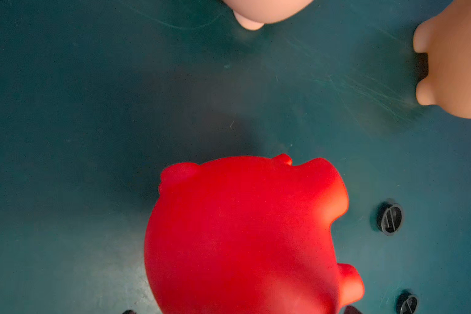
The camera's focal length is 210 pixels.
The red piggy bank at (252, 288), left or right of the fingertips, and how much?
=> Right by 0.005 m.
To center the gripper's aim on the red piggy bank at (252, 288), which vertical direction in the camera picture?
A: down
B: up
=> B: up
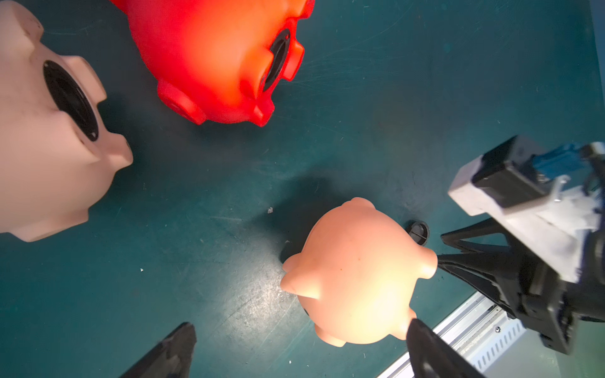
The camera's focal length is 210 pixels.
The red piggy bank at (219, 50), left or right of the fingertips, and how much?
A: left by 0.045 m
B: right by 0.045 m
=> A: left by 0.045 m
To center the gripper's aim on the paler pink piggy bank at (61, 155), which vertical direction in the camera picture?
A: down
B: up
=> B: up
